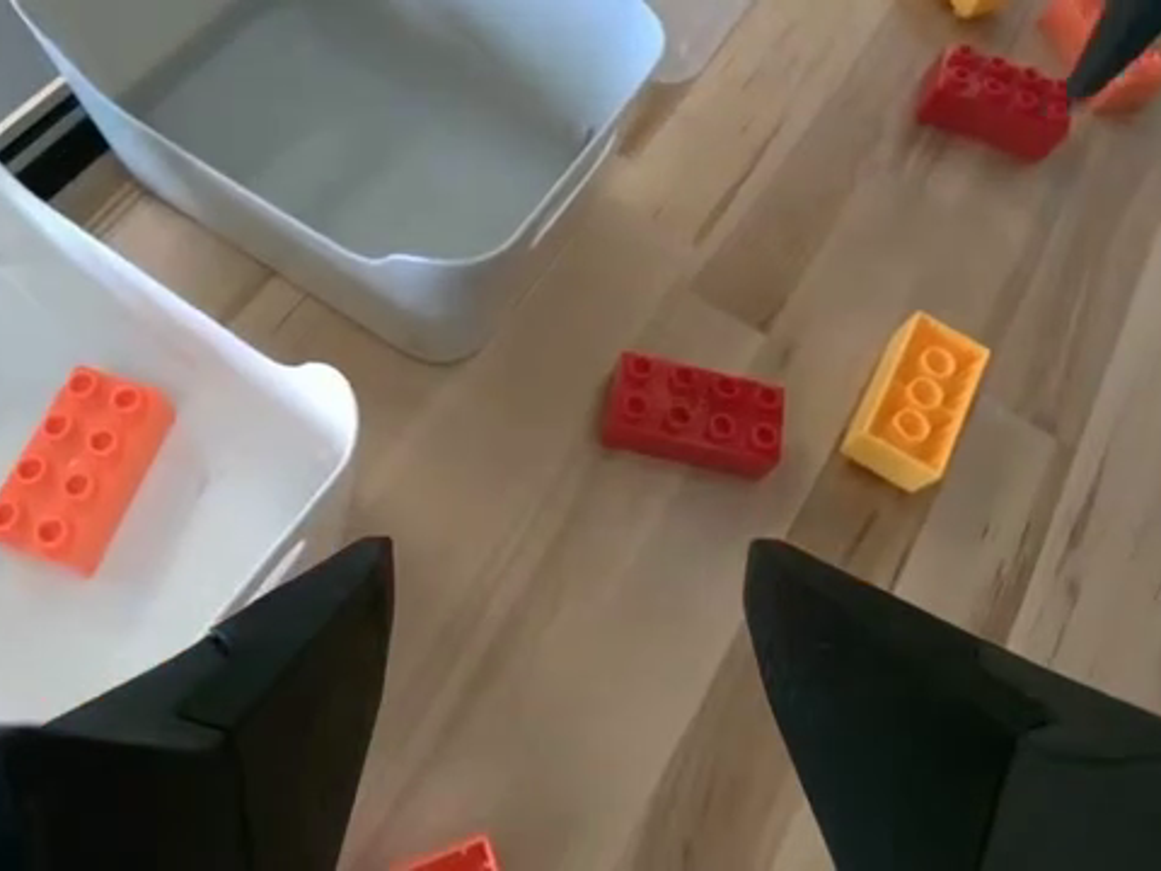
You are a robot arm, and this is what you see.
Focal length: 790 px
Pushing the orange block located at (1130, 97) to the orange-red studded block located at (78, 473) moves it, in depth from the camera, closer
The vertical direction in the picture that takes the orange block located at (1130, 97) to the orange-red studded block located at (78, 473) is down.
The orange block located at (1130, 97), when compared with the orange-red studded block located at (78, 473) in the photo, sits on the right.
